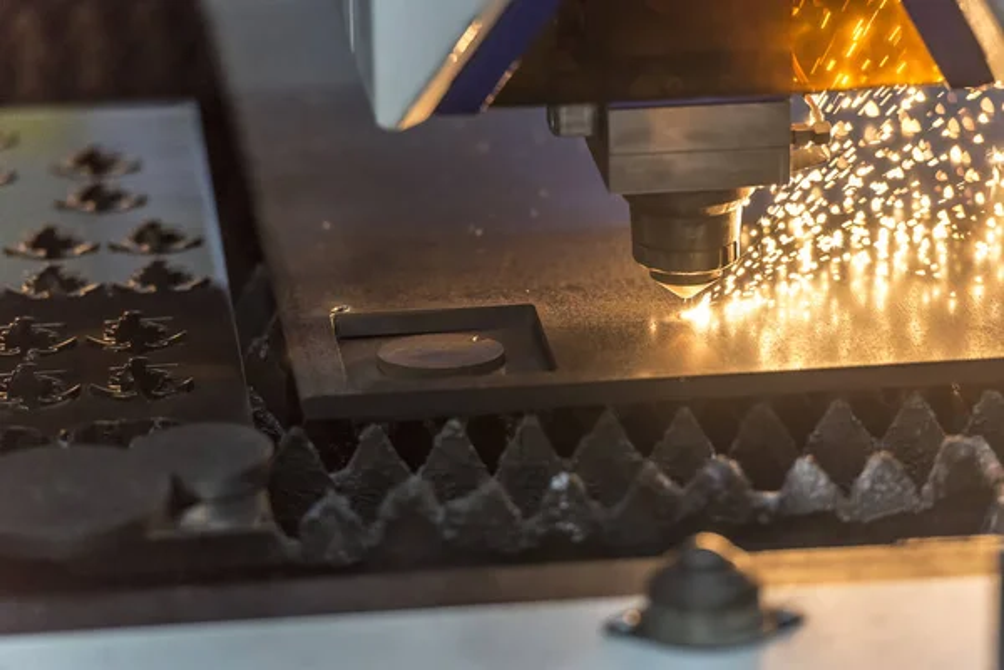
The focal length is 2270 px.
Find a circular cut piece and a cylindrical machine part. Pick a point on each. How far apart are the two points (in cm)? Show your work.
Circular cut piece: pixel (210, 458), depth ≈ 86.9 cm
Cylindrical machine part: pixel (686, 237), depth ≈ 93.1 cm
Difference across the image ≈ 20.7 cm
Depth difference = 93.1 − 86.9 = 6.2 cm
Straight-line distance = √(difference across the image² + depth difference²) = √(20.7² + 6.2²) = 21.6 cm
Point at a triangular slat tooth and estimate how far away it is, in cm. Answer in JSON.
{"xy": [297, 479], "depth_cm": 91.8}
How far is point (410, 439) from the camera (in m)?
0.950
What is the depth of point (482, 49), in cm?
80.1
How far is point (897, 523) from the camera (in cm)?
86.8
